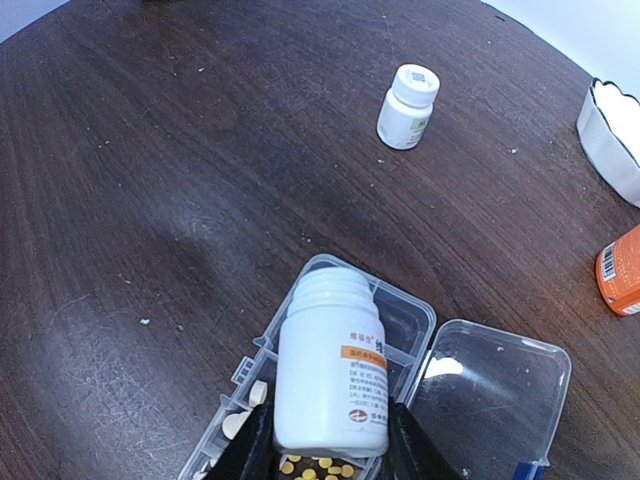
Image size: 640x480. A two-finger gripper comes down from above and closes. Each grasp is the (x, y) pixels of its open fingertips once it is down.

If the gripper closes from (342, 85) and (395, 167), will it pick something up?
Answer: No

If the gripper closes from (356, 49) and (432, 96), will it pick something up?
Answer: No

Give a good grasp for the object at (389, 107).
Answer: [[367, 102], [441, 130]]

